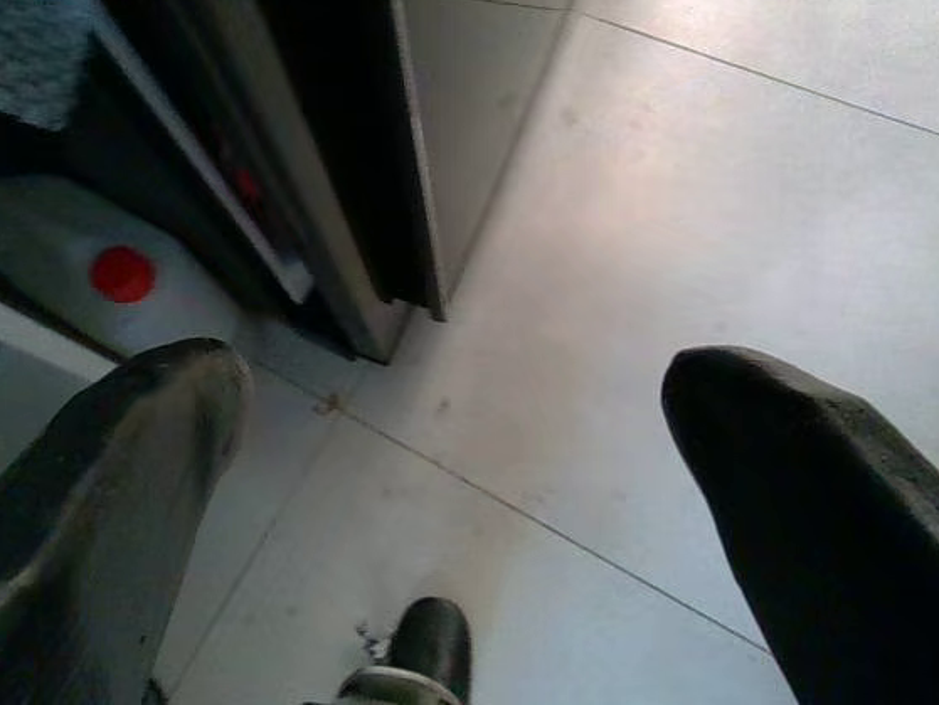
Query: Tell me how wide the red cap at (108, 280) is. In m, please.
Result: approx. 0.045 m
Query: If I'm looking through this camera, how far away is the red cap at (108, 280) in m?
Result: approx. 0.497 m
